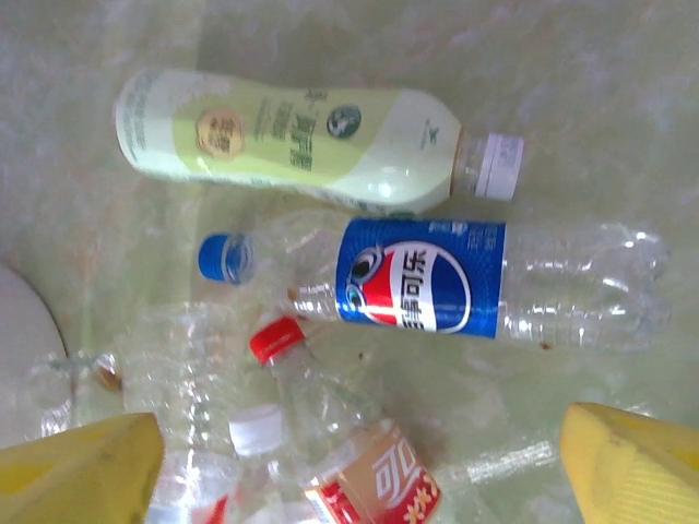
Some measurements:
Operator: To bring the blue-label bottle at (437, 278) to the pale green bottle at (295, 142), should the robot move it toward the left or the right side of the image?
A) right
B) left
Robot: B
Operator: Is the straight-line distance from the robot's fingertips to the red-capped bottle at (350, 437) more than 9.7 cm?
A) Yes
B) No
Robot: A
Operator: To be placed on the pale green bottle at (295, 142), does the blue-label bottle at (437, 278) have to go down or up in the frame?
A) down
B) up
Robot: B
